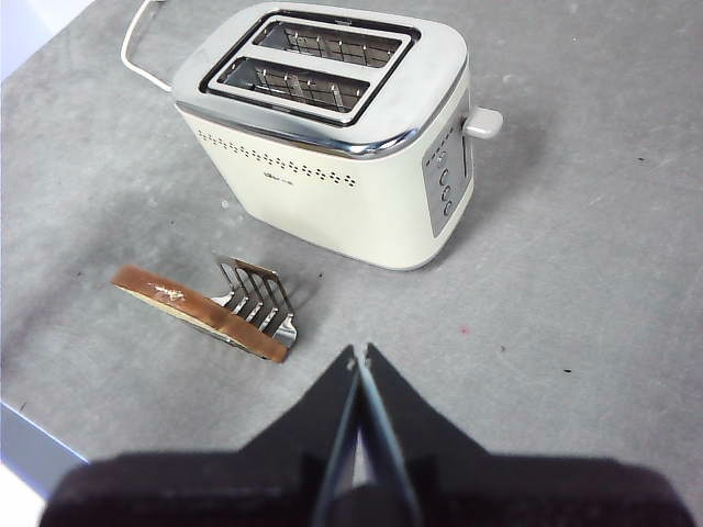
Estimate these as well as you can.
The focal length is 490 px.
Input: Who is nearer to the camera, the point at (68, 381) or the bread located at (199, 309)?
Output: bread located at (199, 309)
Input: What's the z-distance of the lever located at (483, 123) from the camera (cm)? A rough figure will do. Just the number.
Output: 39
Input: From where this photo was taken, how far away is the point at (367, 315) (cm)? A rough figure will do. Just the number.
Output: 48
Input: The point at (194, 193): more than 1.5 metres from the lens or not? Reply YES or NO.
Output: NO.
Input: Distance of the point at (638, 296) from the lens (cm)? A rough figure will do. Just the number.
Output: 43
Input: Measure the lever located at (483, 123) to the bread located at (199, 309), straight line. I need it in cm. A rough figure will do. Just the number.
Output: 26
